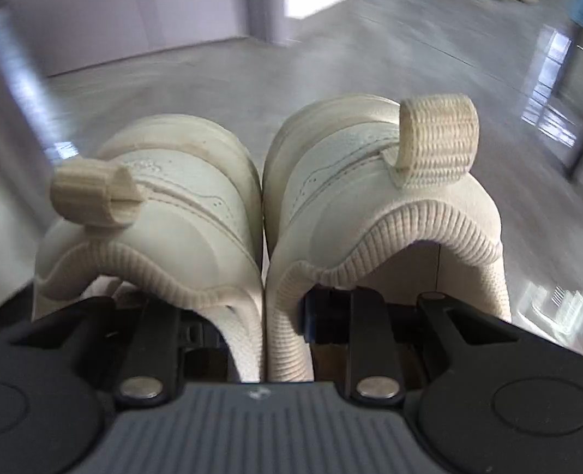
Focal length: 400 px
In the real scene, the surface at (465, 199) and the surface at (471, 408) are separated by 4.4 centimeters, point to point.
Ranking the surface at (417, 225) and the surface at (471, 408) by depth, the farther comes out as the surface at (417, 225).
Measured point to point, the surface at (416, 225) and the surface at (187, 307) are 5.0 centimeters apart.
